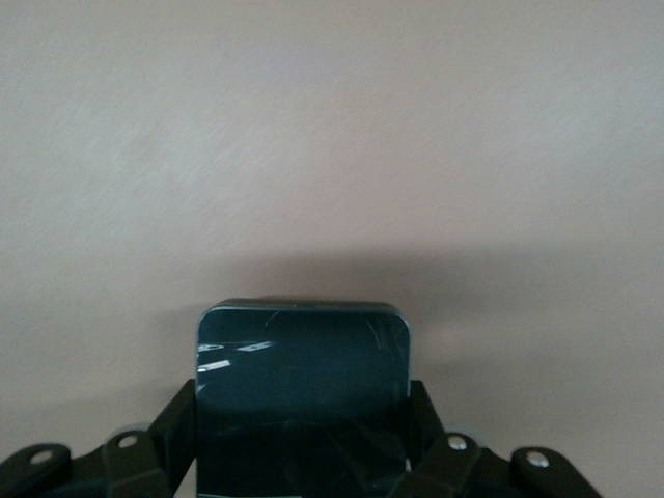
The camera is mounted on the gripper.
### Pixel (x=389, y=30) to the phone at (x=302, y=389), how far? Answer in inches.
5.8 in

### Which of the phone at (x=302, y=389) and pixel (x=89, y=62) is at the greater distance from the camera?
pixel (x=89, y=62)

### Now find how far pixel (x=232, y=300) is from pixel (x=89, y=62). Answer in inches.
4.5 in

### What's the distance to pixel (x=185, y=448) from the camera position? Answer in inches.
5.2 in

### Estimate how far pixel (x=185, y=448) lies from pixel (x=167, y=474) in the physical scene. Answer in inches.
0.6 in

